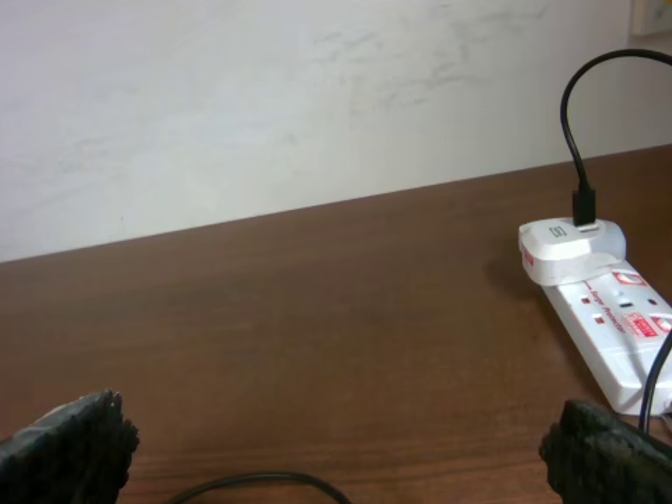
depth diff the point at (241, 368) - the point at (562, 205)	-12.4 cm.
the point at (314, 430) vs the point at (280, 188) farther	The point at (280, 188).
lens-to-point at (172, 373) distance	38.9 cm.
